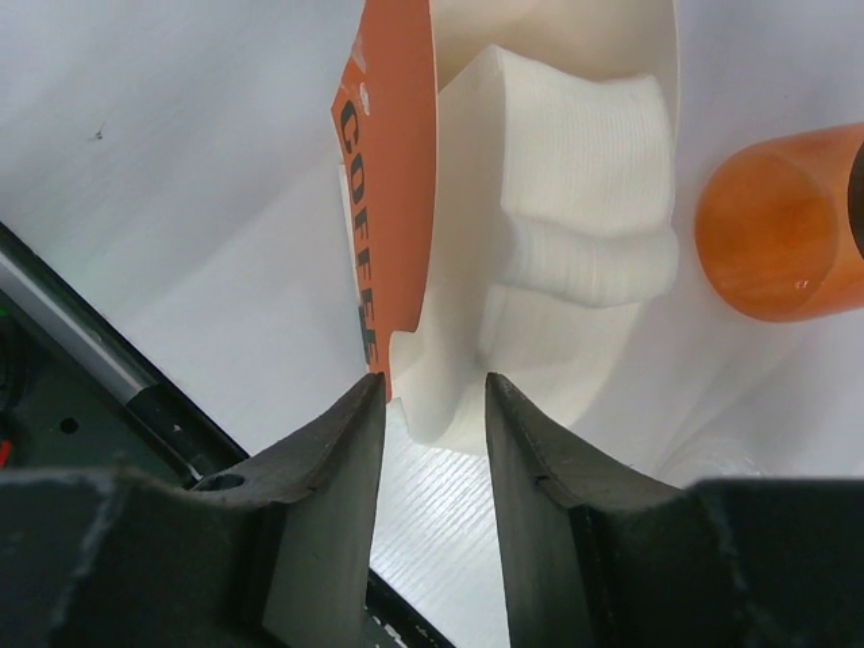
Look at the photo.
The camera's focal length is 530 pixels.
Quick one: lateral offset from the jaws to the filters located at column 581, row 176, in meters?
Right 0.036 m
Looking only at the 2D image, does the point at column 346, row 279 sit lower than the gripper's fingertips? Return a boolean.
False
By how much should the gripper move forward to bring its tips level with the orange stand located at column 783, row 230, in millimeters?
90 mm
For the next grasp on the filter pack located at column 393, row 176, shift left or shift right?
Left
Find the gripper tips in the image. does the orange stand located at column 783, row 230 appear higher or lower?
Higher
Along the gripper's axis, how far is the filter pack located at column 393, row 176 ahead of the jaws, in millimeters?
36 mm
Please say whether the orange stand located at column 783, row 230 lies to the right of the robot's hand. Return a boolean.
True
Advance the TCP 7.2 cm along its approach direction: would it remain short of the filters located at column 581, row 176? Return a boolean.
False
